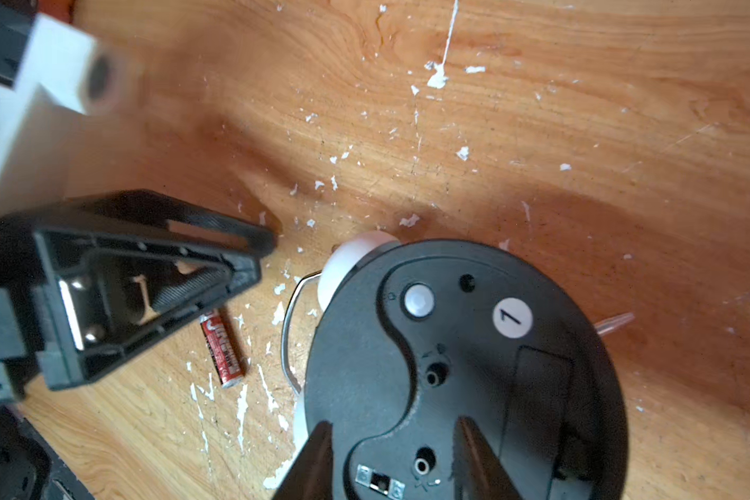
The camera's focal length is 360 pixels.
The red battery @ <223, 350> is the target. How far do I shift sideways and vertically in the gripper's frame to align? Left 11.0 cm / down 7.1 cm
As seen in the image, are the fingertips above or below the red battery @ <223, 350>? Below
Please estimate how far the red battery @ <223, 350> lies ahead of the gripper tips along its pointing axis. Roughly 10.7 cm
